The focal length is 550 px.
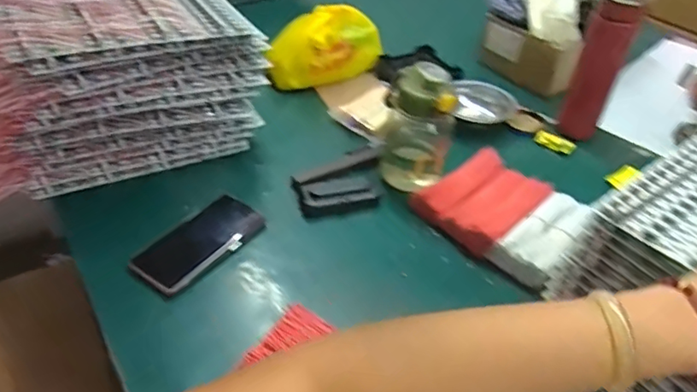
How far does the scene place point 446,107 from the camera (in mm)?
675

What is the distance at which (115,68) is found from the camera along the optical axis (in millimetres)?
646

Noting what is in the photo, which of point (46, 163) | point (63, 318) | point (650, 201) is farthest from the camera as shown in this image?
point (63, 318)

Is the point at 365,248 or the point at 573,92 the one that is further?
the point at 573,92

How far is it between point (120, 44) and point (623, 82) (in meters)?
0.896

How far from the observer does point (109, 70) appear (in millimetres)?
643

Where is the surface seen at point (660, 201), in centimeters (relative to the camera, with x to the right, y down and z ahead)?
(26.0, 0.4, 46.7)

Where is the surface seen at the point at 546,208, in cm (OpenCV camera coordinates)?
(24.9, 1.6, 70.0)

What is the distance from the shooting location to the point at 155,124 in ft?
2.344

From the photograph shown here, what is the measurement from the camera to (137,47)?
0.643 metres

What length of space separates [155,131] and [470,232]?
0.431 m

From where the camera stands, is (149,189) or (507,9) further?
(507,9)

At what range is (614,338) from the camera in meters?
0.322

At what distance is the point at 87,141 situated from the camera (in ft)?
2.260

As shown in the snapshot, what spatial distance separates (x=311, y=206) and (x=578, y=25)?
1.737 ft

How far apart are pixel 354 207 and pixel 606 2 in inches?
17.12

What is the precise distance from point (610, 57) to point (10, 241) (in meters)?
1.643

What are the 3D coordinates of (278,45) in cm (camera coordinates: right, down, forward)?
(-11.8, -25.2, 91.2)

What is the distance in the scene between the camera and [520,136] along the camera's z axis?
897 millimetres

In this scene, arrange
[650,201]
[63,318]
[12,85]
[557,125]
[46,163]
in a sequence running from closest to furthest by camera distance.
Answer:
[650,201]
[12,85]
[46,163]
[63,318]
[557,125]

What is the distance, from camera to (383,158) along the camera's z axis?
0.787m

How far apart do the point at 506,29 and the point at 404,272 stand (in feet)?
1.713
